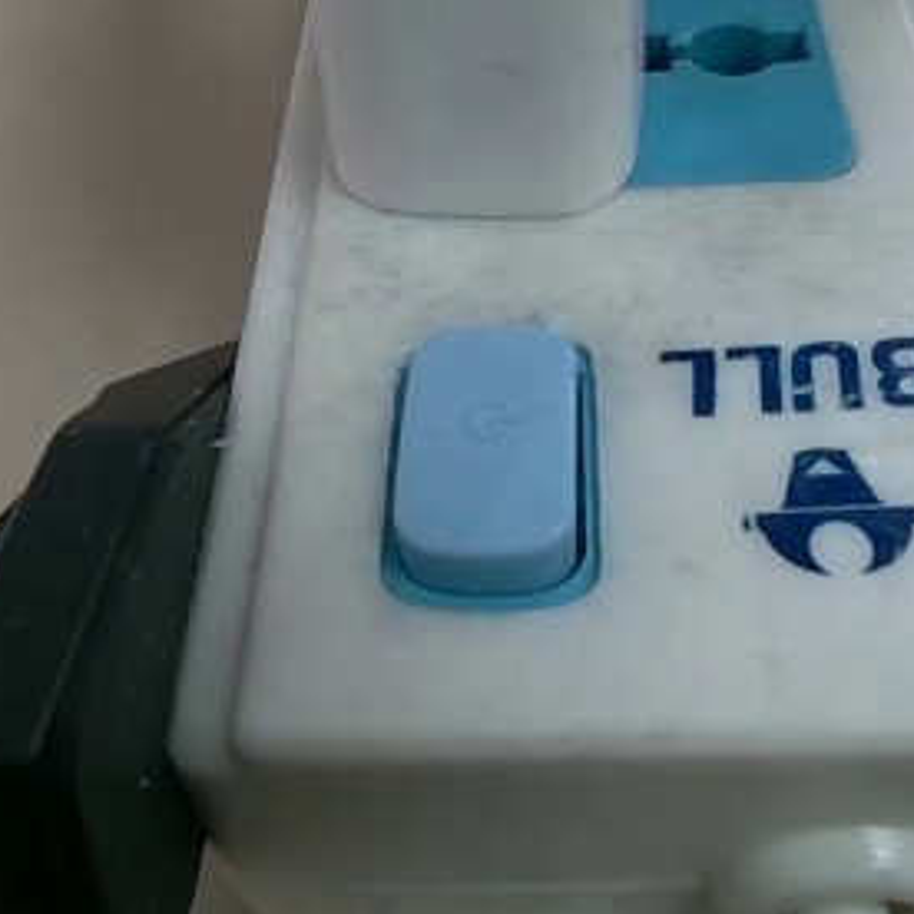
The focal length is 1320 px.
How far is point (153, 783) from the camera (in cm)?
7.0
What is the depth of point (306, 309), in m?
0.094
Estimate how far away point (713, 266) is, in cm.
9.4
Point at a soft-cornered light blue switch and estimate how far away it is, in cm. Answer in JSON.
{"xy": [495, 465], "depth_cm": 7.9}
